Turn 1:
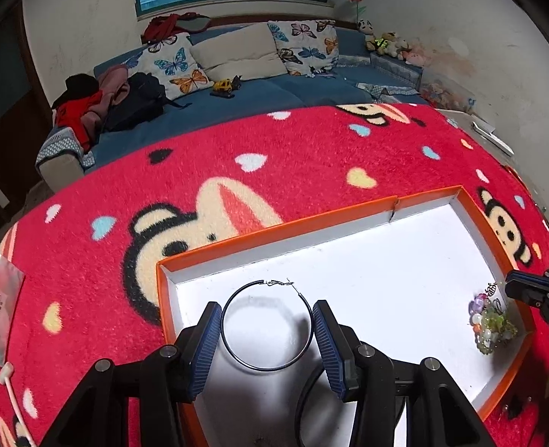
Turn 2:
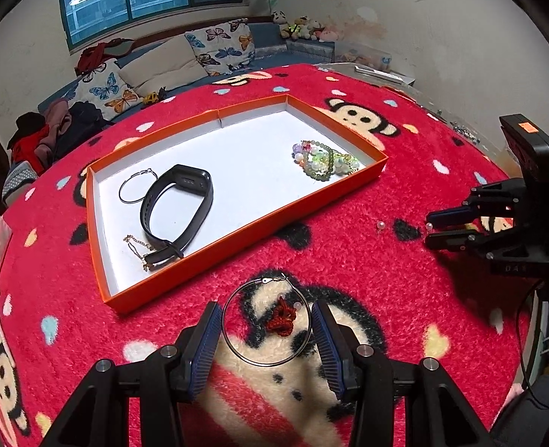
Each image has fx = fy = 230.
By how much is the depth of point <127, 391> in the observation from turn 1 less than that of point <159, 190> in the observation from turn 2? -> 156 millimeters.
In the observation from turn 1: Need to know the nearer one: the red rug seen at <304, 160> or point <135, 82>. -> The red rug seen at <304, 160>.
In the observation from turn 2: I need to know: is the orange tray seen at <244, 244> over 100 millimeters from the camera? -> Yes.
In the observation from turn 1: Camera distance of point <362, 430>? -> Roughly 41 millimeters.
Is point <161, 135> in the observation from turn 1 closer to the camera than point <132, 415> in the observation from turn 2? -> No.
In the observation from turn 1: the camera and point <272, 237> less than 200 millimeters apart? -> Yes.
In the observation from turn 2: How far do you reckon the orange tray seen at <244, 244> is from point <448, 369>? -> Roughly 200 millimeters.
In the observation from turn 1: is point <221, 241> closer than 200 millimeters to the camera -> Yes.
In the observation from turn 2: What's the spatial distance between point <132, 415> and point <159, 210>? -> Roughly 181 millimeters.
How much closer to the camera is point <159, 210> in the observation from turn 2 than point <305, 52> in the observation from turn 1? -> 1142 millimeters.
